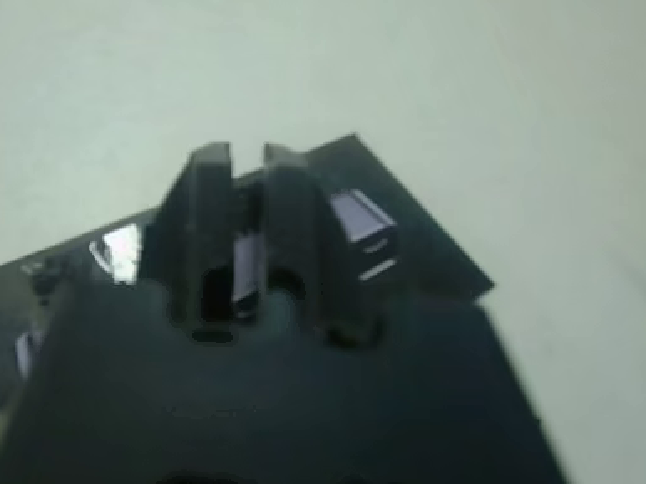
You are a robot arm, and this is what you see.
The range from the camera to the point at column 201, row 32 is 16.0 cm.
Of the point at column 628, row 441 and the point at column 303, row 106, the camera is farther from the point at column 303, row 106.
The distance between the lens and the point at column 561, row 220 is 16.2 cm.
